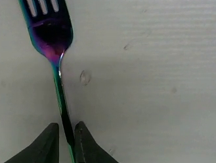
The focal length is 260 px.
the rainbow fork located at (50, 34) ↔ the point at (23, 127) distance (m)	0.058
camera range to the rainbow fork located at (50, 34) (m)	0.137
the point at (152, 44) depth (m)	0.136
the point at (45, 71) range from camera (m)	0.142
the point at (139, 94) depth (m)	0.142
straight-line distance the point at (117, 120) to the point at (8, 16) (m)	0.082
the point at (116, 65) depth from viewpoint (m)	0.139
the point at (8, 16) camera range (m)	0.136
